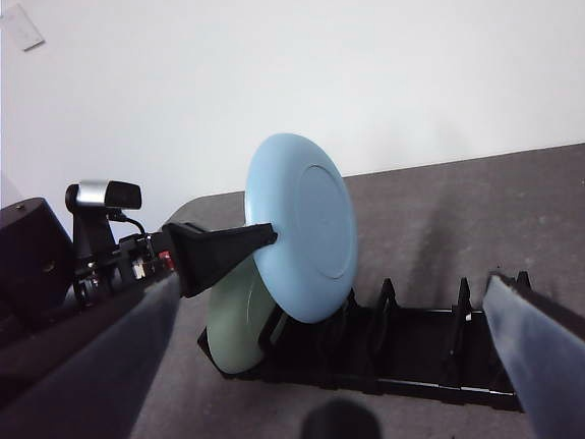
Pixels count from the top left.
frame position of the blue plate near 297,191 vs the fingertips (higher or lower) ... higher
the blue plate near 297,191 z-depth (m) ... 0.44
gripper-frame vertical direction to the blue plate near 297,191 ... down
